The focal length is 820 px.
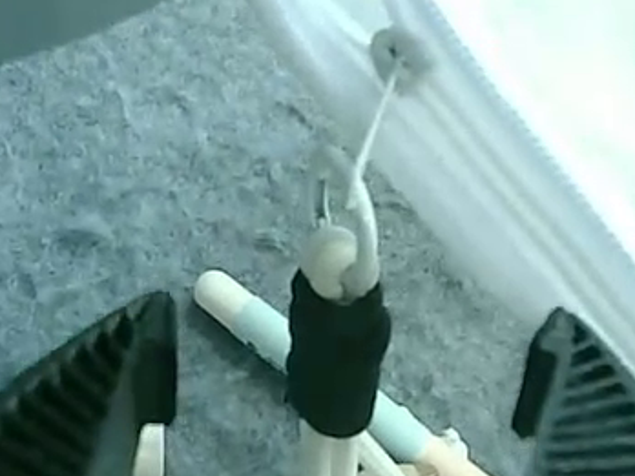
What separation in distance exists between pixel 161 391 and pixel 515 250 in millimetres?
60

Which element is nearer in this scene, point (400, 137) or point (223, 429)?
point (400, 137)

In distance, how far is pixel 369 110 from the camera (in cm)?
13.5

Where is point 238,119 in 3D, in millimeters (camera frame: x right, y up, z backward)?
(-25, 37, -254)

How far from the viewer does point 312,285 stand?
141mm

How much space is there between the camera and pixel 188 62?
0.849 feet

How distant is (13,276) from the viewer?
213 mm

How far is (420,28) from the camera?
128mm

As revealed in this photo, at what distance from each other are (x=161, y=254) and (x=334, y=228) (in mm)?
101

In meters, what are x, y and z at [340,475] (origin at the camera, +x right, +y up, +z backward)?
(0.004, -0.046, -0.168)

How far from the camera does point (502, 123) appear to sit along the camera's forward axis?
128 millimetres

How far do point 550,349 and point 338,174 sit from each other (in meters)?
0.044

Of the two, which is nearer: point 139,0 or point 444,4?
point 139,0

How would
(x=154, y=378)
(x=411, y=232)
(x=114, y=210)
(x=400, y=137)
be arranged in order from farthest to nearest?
1. (x=411, y=232)
2. (x=114, y=210)
3. (x=400, y=137)
4. (x=154, y=378)

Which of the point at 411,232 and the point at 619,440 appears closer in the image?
the point at 619,440

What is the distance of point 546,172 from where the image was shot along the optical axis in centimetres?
12.9

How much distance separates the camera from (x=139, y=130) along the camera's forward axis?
0.243 meters

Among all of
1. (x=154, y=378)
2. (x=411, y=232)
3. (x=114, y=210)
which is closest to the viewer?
(x=154, y=378)

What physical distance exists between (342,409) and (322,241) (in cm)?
3.3

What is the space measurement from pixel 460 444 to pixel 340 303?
0.094 m

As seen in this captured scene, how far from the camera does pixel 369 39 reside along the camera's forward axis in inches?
5.28

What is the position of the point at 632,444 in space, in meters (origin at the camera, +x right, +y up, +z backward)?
(0.035, -0.023, -0.098)
